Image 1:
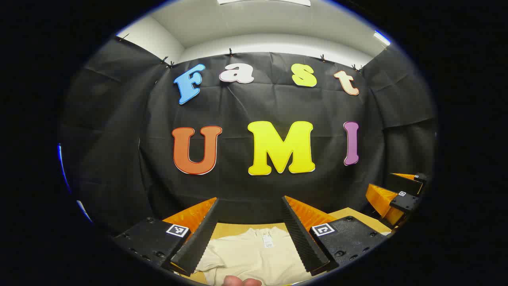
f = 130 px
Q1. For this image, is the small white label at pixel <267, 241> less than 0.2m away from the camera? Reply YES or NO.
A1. NO

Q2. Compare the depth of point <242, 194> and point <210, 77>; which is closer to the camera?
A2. point <242, 194>

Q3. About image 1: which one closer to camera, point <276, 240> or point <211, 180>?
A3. point <276, 240>

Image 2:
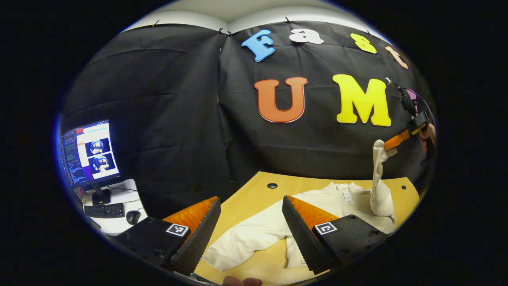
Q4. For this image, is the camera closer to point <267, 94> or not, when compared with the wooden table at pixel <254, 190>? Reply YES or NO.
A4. NO

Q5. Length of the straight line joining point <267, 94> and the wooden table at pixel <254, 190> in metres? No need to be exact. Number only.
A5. 0.59

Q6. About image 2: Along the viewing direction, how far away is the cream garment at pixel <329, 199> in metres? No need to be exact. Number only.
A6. 0.40

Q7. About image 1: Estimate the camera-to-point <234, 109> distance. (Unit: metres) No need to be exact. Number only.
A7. 0.66

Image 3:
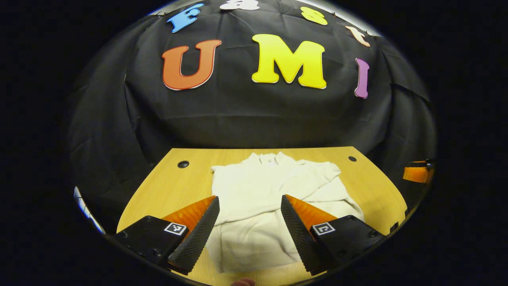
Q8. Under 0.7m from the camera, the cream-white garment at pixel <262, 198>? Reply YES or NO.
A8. YES

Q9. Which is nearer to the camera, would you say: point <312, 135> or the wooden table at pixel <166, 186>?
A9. wooden table at pixel <166, 186>

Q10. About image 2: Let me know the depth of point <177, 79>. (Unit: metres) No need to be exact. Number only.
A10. 0.56

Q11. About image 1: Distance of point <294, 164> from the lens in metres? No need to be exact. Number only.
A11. 0.60

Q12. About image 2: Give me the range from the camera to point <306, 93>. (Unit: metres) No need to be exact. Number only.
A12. 0.57

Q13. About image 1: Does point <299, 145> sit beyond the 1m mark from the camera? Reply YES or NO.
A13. NO

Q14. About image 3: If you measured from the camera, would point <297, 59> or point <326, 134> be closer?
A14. point <297, 59>

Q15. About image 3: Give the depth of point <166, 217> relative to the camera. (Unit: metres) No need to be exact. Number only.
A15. 0.07

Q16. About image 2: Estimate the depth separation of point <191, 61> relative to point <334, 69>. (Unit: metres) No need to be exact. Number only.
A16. 0.12

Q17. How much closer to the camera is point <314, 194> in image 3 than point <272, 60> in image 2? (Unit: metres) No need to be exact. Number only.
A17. 0.27

